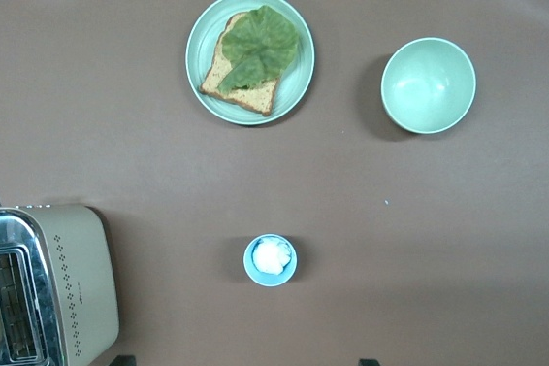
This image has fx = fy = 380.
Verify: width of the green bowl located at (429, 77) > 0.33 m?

No.

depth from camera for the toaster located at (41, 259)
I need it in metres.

It's about 0.463 m away.

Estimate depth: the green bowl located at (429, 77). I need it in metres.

Roughly 0.575 m.

